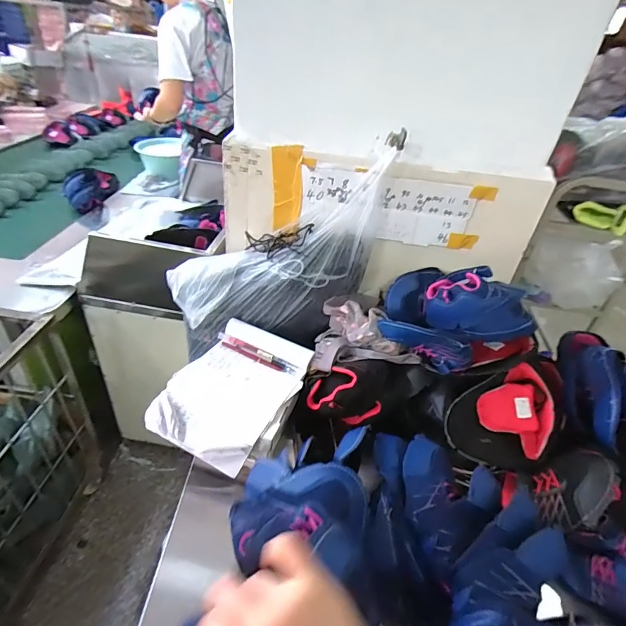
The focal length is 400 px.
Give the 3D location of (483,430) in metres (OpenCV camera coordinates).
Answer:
(0.310, 0.214, 0.725)

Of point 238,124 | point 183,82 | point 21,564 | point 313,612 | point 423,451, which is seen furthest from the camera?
point 183,82

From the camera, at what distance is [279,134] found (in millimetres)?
789

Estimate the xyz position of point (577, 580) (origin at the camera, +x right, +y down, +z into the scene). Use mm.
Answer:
(394, 399, 594)

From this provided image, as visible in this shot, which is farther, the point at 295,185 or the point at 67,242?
the point at 67,242

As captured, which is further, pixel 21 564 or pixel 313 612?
pixel 21 564

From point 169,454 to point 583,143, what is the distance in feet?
5.412

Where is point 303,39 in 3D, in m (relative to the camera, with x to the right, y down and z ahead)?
(-0.017, -0.503, 0.732)

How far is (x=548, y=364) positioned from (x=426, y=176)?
0.455 meters

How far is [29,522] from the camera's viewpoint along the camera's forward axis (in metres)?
1.064

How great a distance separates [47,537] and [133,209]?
3.681 ft

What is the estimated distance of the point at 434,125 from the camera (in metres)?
0.824

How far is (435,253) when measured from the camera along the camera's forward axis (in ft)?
2.870

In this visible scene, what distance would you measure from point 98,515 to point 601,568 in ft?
4.710

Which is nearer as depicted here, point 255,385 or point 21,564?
point 255,385

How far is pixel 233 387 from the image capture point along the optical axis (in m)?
0.743

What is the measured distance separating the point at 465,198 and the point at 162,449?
55.05 inches

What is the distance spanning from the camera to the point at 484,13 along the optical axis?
2.524 ft

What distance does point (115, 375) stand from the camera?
135.5cm

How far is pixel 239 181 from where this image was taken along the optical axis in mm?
811

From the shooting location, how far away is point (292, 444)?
0.776 m

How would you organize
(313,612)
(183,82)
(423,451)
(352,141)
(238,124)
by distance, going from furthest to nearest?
(183,82)
(352,141)
(238,124)
(423,451)
(313,612)

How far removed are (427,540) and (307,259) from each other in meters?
0.505
